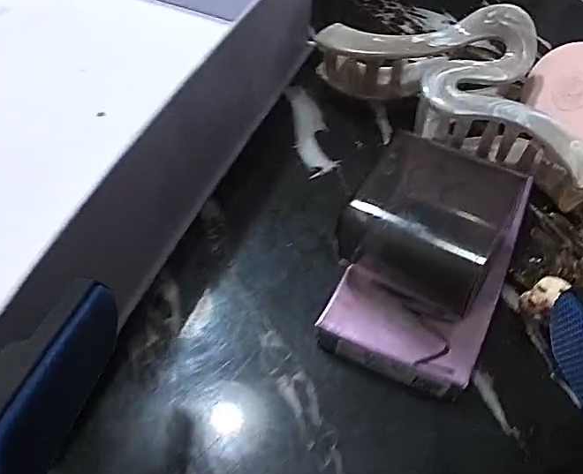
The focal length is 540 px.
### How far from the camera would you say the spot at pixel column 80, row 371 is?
4.0 inches.

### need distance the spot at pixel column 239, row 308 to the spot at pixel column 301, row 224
1.6 inches.

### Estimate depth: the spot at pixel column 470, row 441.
6.3 inches.

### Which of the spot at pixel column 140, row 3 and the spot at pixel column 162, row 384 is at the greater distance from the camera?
The spot at pixel column 140, row 3.

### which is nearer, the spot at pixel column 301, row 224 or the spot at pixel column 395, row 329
The spot at pixel column 395, row 329.

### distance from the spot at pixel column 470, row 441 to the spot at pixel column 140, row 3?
10.3 inches.

